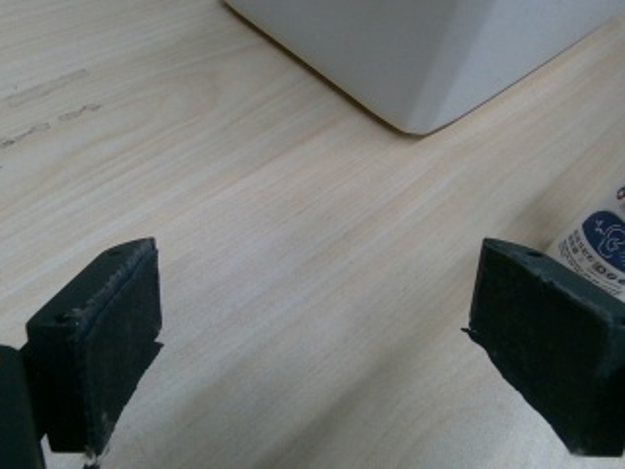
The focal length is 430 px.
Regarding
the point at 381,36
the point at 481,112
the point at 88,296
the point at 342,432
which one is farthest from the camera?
the point at 481,112

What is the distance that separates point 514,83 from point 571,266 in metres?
0.111

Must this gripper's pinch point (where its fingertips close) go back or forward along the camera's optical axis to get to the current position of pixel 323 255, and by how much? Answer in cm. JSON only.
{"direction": "forward", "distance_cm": 4.2}

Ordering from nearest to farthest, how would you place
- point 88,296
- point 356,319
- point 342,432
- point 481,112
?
point 88,296 → point 342,432 → point 356,319 → point 481,112

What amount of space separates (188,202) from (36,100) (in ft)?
0.304

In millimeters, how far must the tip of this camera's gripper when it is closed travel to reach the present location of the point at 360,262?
46

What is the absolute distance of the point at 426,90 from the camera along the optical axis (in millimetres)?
170

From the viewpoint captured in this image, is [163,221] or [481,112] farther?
[481,112]

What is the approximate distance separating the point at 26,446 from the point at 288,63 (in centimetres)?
20.6

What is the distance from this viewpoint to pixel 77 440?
0.213 ft

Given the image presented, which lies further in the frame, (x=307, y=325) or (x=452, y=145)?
(x=452, y=145)

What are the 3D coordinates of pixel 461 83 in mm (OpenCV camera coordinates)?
(58, -60, 171)

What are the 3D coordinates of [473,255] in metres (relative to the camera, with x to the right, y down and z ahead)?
(0.060, 0.008, 0.165)

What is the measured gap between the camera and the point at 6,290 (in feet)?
0.432

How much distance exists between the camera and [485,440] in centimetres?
12.8

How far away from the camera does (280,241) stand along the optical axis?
157 mm

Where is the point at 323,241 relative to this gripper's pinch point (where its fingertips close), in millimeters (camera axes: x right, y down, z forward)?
(3, -5, 45)

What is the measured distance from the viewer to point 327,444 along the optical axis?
12.1 centimetres

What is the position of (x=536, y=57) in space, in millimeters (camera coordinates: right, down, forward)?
(109, -86, 215)

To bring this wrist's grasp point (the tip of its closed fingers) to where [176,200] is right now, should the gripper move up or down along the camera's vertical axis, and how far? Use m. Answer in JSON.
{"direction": "up", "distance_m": 0.021}

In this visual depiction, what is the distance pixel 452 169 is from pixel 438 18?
0.063 meters

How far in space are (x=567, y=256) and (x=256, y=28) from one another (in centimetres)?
18.7

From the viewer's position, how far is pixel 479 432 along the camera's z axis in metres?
0.129

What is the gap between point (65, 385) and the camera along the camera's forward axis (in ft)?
0.204

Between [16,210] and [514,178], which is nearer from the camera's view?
[16,210]

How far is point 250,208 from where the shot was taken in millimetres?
163

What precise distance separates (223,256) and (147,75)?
0.359 ft
